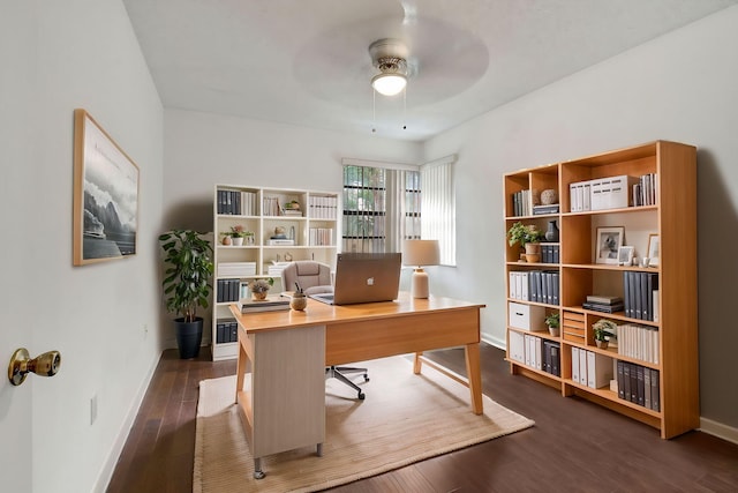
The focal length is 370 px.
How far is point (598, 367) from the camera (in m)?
2.80
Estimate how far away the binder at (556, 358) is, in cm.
306.5
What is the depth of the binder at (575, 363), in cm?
293.9
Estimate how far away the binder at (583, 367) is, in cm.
287.1
